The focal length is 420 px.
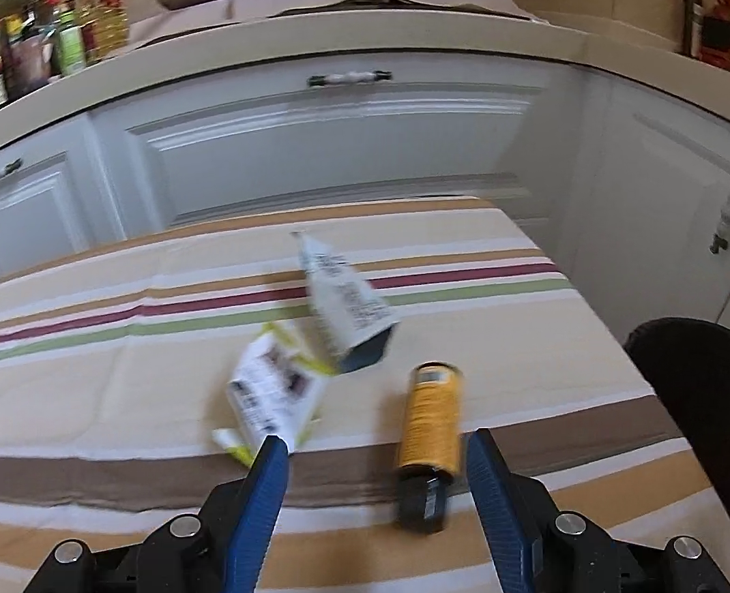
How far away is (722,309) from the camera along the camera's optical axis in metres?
0.40

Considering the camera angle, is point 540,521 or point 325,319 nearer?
point 540,521

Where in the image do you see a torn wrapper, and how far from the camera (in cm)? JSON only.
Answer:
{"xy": [275, 391], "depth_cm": 16.4}

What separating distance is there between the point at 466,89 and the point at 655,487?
60.3cm

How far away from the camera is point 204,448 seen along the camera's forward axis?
16.9 centimetres

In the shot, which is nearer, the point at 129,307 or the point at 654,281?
the point at 129,307

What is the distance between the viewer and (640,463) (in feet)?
0.48

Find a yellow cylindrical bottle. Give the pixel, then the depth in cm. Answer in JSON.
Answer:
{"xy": [429, 429], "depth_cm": 15.0}

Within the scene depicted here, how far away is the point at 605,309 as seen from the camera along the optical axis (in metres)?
0.67

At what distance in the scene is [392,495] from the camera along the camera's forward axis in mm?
149

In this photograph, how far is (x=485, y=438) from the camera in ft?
0.35

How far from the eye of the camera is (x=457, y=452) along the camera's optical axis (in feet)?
0.48

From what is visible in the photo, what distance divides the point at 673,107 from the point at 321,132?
0.51 metres

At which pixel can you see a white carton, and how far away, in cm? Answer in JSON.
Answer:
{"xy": [347, 299], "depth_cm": 21.5}

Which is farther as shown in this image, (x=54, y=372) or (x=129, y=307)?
(x=129, y=307)

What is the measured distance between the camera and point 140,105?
49.3cm

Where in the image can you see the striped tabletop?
(30, 497)

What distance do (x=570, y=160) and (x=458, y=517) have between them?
726 millimetres

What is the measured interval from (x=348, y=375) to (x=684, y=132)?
55.9 cm

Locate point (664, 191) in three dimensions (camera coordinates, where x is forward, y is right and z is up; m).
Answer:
(0.481, 0.430, 0.166)

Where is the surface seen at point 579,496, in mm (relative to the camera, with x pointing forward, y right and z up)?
(139, 87, -79)
